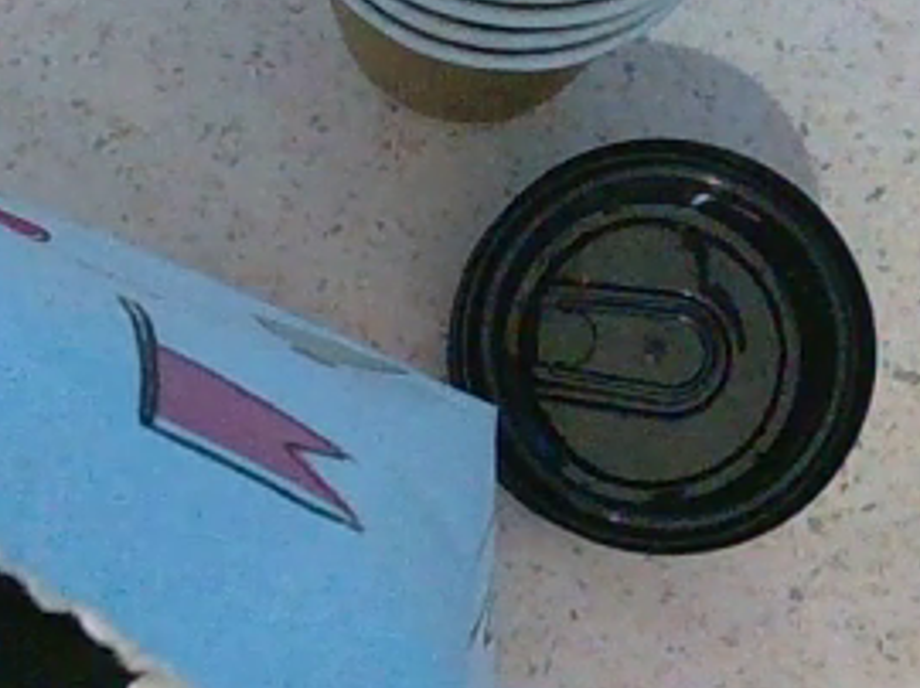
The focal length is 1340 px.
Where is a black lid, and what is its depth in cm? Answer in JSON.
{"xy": [662, 311], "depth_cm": 30.3}
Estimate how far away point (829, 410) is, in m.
0.285
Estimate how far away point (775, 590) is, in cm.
32.1
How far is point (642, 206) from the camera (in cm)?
30.1
